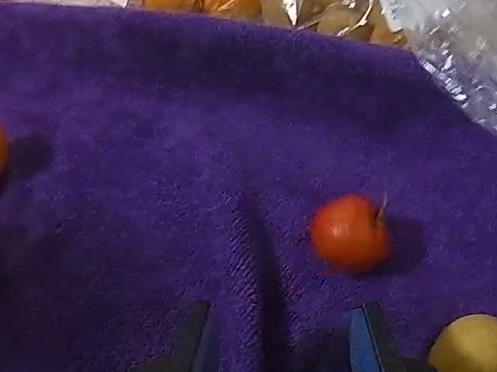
Q1. Turned a quarter turn counterclockwise, would the small red fruit at <348, 229> sit above the small yellow fruit at <476, 356> in the picture?
A1. no

Q2. Of the small yellow fruit at <476, 356> and the small red fruit at <348, 229>, how many sit further right in the photo than the small red fruit at <348, 229>: one or none?
A2. one

